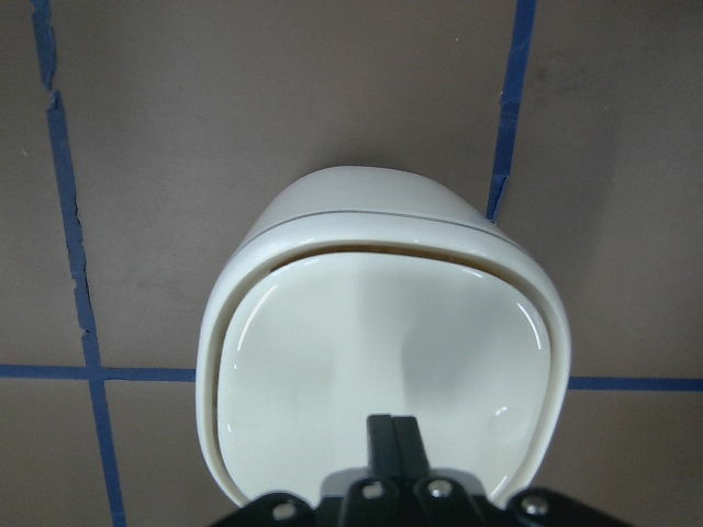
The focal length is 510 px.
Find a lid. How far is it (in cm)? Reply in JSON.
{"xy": [343, 337], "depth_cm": 16.3}
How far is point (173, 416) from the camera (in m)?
0.338
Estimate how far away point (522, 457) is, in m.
0.184
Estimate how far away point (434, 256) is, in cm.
15.8
